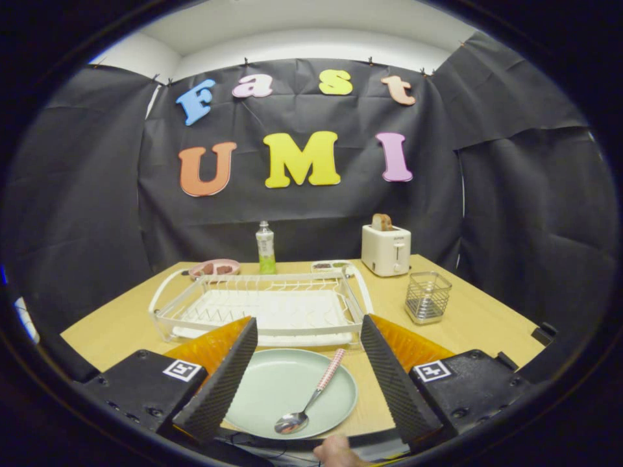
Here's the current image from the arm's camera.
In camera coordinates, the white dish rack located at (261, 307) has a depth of 46 centimetres.
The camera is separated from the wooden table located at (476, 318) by 31 centimetres.
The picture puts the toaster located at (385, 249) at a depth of 64 centimetres.
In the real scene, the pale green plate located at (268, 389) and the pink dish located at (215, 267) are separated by 67 centimetres, point to point.
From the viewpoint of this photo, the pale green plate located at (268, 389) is 20 centimetres away.
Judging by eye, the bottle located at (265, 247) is 70 centimetres from the camera.
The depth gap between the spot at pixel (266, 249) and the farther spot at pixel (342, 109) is 20 centimetres.
